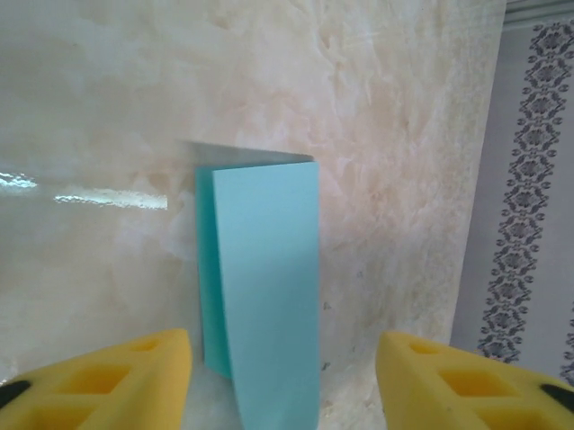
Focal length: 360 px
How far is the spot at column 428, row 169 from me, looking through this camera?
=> 41.5 centimetres
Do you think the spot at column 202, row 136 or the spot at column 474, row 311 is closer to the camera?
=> the spot at column 202, row 136
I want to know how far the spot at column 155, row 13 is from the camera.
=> 13.2 centimetres
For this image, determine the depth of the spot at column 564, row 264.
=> 63.9 centimetres
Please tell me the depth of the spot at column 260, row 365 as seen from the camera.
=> 20.3 centimetres
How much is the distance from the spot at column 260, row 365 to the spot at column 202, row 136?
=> 13.2 centimetres
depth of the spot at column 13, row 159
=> 10.4 centimetres
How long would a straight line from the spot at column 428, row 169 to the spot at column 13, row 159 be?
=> 39.9 centimetres
